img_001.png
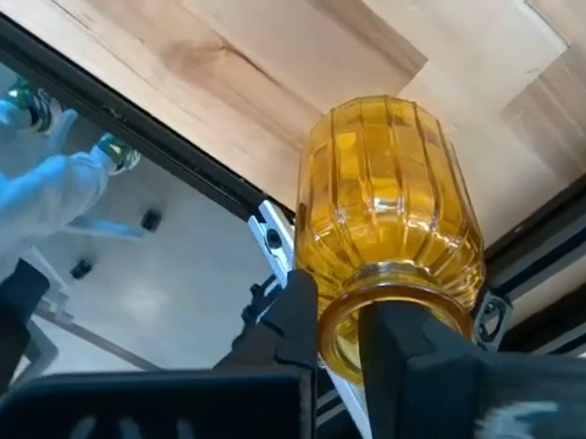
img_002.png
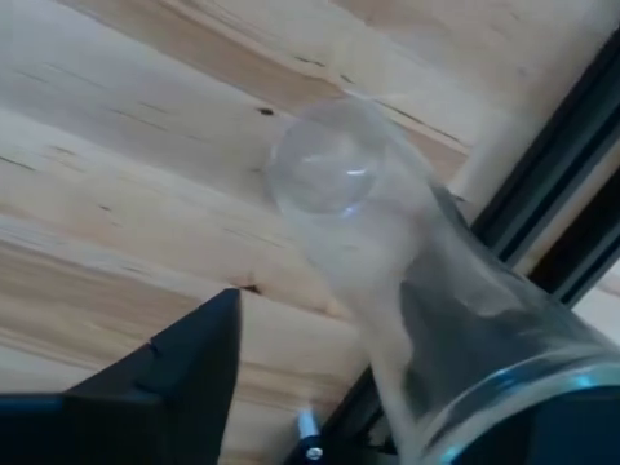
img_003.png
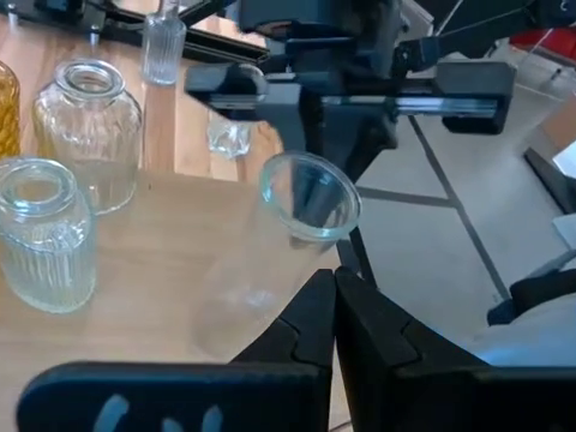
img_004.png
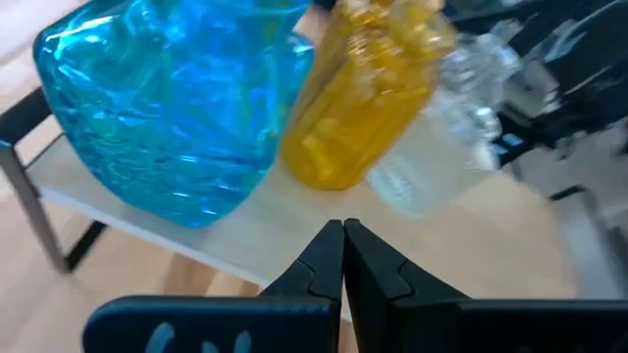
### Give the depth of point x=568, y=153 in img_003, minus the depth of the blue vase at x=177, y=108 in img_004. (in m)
2.968 metres

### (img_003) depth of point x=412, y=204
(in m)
2.062 metres

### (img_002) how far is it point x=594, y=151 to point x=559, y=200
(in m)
0.026 metres

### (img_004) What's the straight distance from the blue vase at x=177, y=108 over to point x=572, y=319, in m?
0.100 metres

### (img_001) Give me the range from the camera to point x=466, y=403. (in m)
0.046 metres

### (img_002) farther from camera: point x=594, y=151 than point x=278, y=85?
Yes

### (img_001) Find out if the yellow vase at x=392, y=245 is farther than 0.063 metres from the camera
Yes

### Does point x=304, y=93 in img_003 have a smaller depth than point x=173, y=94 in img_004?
No

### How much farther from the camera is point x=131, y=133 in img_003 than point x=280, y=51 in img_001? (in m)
0.079 metres

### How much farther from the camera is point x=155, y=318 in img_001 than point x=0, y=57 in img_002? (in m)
1.234 metres

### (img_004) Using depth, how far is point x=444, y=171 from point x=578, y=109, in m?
0.740 metres

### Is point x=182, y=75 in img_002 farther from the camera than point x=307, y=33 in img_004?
No

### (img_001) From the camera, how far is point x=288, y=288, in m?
0.091 metres

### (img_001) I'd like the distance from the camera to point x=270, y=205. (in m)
0.202 metres

